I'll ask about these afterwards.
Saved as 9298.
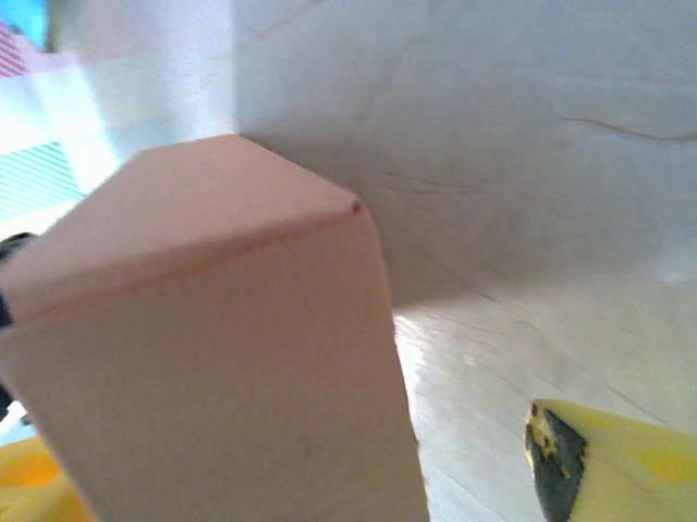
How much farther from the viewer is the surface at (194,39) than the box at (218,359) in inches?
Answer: My estimate is 4.0 in.
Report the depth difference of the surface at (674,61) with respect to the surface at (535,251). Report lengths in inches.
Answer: -1.3 in, approximately.
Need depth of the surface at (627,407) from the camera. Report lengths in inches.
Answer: The surface at (627,407) sits about 3.8 in away.
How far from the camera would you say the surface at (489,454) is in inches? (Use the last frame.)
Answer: Depth: 5.6 in.
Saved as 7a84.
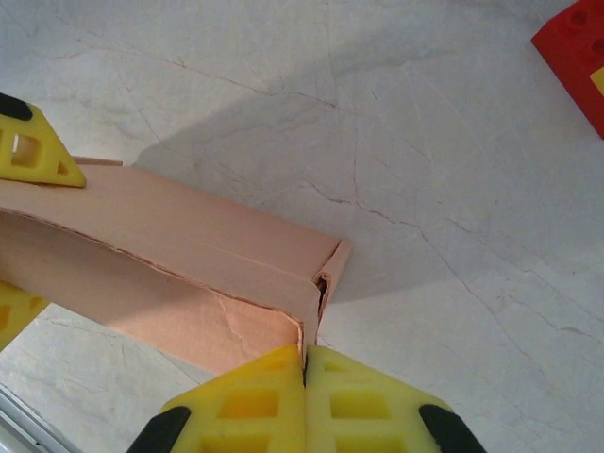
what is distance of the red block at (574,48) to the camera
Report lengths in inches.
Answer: Its depth is about 6.7 in.
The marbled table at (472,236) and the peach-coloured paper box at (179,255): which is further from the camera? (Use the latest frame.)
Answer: The more distant is the marbled table.
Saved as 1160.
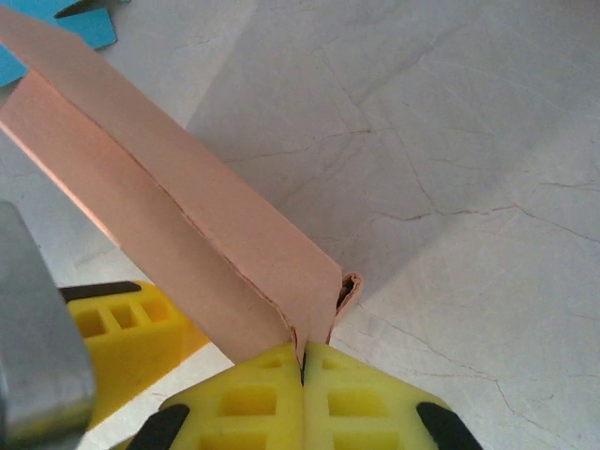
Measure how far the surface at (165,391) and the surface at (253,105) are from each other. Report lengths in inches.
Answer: 7.8 in
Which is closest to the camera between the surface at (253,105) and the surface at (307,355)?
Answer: The nearer one is the surface at (307,355).
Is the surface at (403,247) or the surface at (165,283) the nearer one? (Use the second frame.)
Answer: the surface at (165,283)
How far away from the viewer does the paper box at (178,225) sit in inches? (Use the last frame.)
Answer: Maybe 4.6 in.
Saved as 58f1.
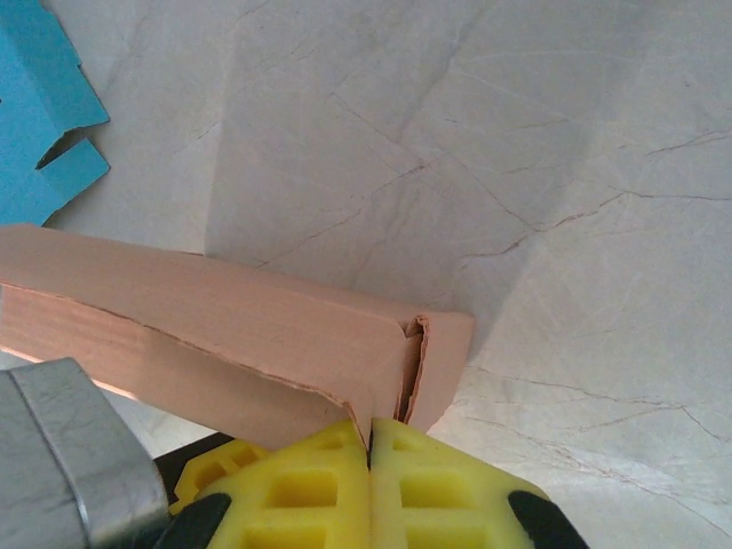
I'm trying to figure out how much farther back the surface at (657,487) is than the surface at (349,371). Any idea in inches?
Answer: It's 3.1 in farther away.
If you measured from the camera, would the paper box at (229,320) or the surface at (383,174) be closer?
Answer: The nearer one is the paper box at (229,320).
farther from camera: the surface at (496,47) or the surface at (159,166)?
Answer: Probably the surface at (159,166).
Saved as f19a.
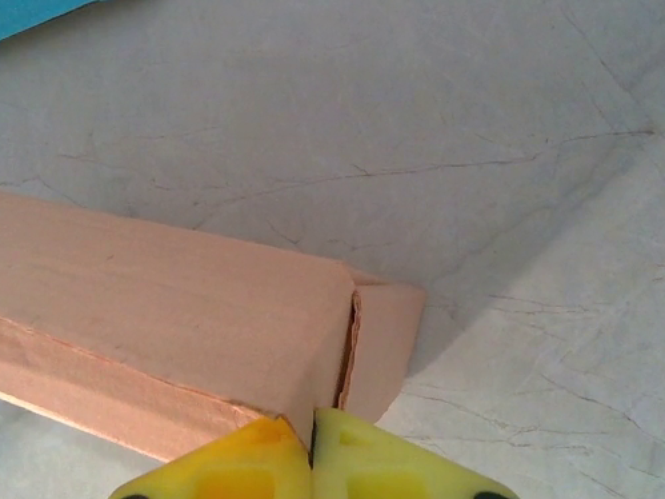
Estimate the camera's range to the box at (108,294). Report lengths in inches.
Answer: 4.7 in.
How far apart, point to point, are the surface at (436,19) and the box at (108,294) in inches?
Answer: Close to 6.2 in.
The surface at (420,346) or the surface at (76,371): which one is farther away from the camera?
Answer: My answer is the surface at (420,346).
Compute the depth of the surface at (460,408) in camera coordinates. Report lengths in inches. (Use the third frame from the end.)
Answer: Looks like 7.3 in.
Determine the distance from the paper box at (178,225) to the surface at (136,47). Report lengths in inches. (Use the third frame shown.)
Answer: Approximately 8.0 in.
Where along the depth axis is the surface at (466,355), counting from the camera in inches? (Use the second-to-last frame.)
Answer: Its depth is about 7.8 in.
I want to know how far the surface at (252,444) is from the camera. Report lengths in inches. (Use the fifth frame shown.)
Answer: Its depth is about 3.0 in.
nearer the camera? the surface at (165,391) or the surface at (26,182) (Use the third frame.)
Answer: The surface at (165,391) is the nearer one.
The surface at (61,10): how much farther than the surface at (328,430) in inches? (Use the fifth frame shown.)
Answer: Looks like 5.9 in.
